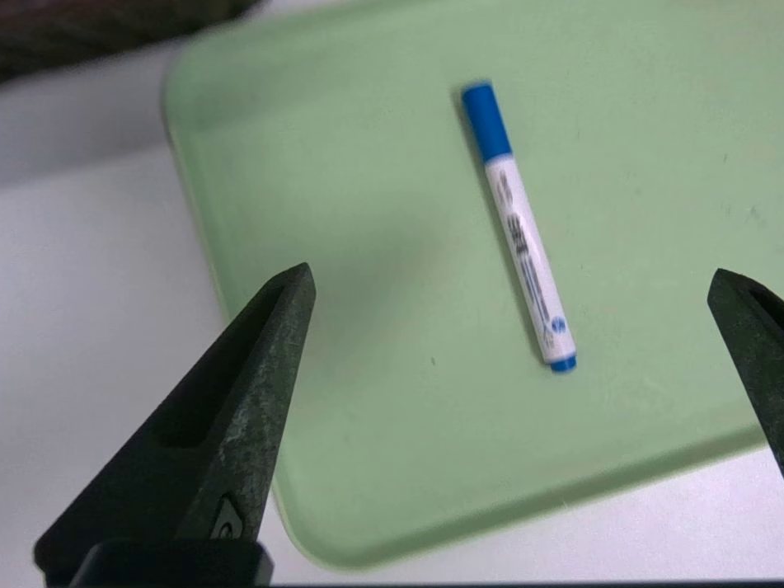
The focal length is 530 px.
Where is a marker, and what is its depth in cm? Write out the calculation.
Location: (518, 225)
Opposite edges: (473, 85), (564, 371)
Span in pixels = sqrt((564 - 473)^2 + (371 - 85)^2) = 300 px
Real span: about 15.6 cm
Depth = focal length * real span / span in pixels = 530 * 15.6 / 300 = 27.6 cm
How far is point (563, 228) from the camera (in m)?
0.290
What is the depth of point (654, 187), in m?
0.294
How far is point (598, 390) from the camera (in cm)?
28.5
